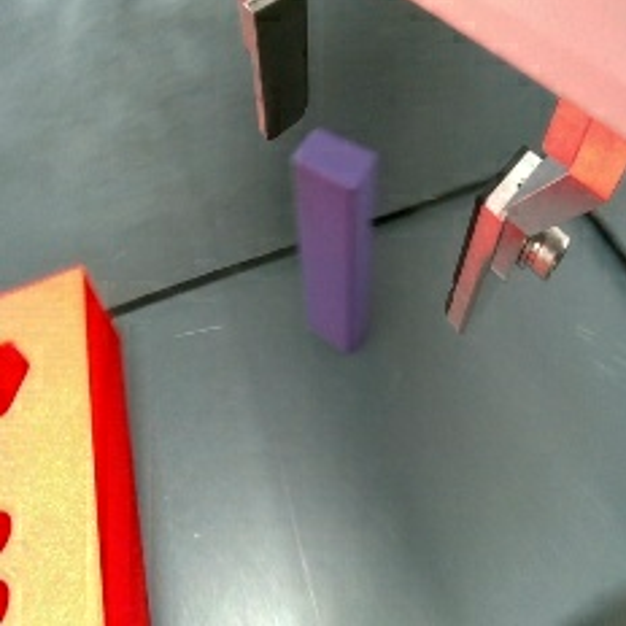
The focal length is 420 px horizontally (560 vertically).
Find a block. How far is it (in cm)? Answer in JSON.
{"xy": [335, 176], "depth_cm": 18.4}
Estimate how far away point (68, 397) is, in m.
0.189
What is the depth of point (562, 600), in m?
0.194
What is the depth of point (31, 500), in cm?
16.8
